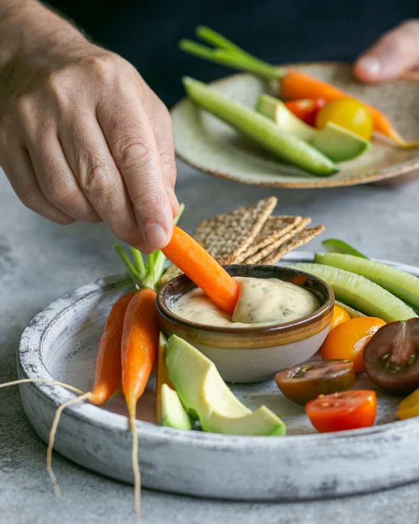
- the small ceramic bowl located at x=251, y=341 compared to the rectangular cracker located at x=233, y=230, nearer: The small ceramic bowl.
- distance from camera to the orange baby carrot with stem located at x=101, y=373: 0.549 m.
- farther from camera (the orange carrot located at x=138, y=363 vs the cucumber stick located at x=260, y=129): The cucumber stick.
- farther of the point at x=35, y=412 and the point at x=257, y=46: The point at x=257, y=46.
